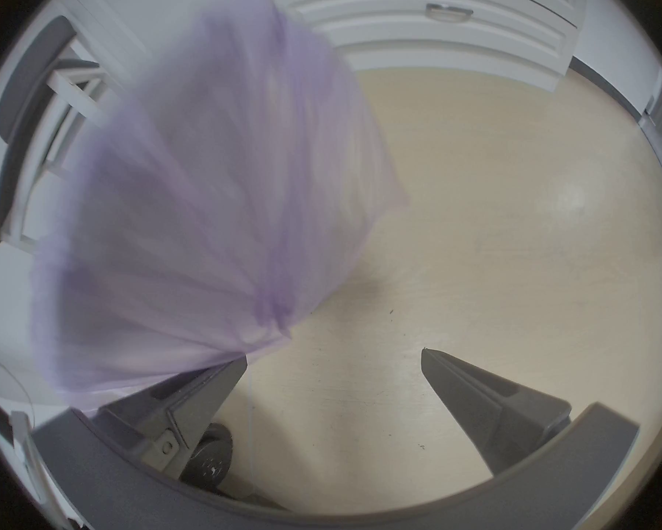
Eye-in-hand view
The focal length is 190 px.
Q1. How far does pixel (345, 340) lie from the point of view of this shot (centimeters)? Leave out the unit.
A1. 23.0

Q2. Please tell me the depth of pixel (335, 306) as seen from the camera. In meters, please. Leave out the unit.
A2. 0.243

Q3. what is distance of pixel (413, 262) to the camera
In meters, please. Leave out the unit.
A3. 0.231

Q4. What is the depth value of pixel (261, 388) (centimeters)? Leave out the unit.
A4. 24.0

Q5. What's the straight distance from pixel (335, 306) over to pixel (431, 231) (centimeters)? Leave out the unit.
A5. 16.0

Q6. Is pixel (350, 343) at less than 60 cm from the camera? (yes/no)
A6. Yes.

